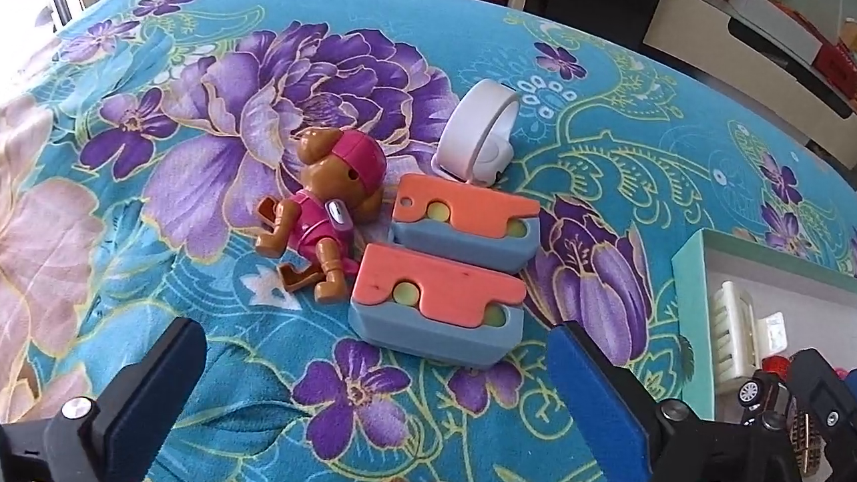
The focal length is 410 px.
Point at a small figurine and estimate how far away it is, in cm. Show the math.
Position in the image: (340, 177)
Endpoints: (288, 291), (349, 129)
Span in pixels = sqrt((349 - 288)^2 + (291 - 129)^2) = 173 px
Real span: about 7.7 cm
Depth = focal length * real span / span in pixels = 410 * 7.7 / 173 = 18.2 cm
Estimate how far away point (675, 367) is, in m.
0.153
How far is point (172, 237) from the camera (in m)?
0.183
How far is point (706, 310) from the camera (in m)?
0.139
